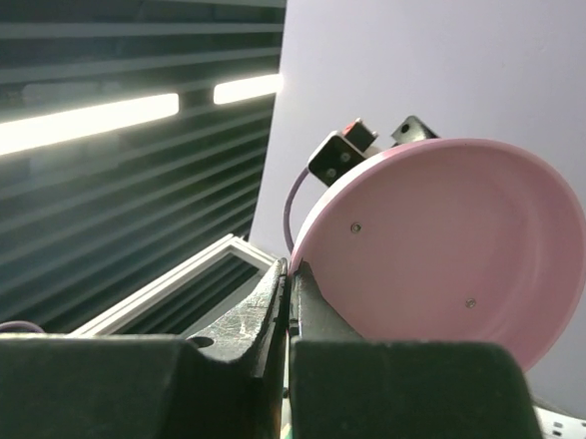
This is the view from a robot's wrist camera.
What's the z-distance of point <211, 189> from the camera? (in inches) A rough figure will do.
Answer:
Approx. 116 in
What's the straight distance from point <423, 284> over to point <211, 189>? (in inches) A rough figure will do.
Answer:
Approx. 113 in
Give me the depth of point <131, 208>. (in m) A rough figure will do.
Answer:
Approx. 2.48 m
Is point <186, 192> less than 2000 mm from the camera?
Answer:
No
